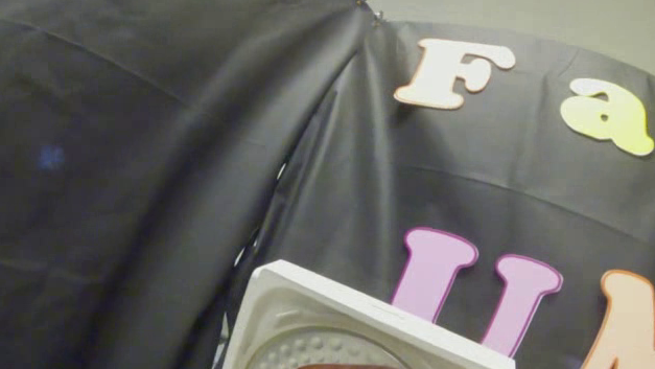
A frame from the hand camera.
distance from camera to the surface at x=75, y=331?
roughly 17.3 in

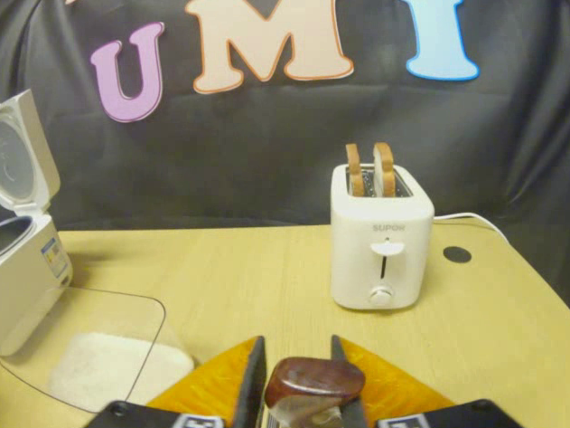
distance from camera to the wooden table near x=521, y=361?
roughly 8.4 in

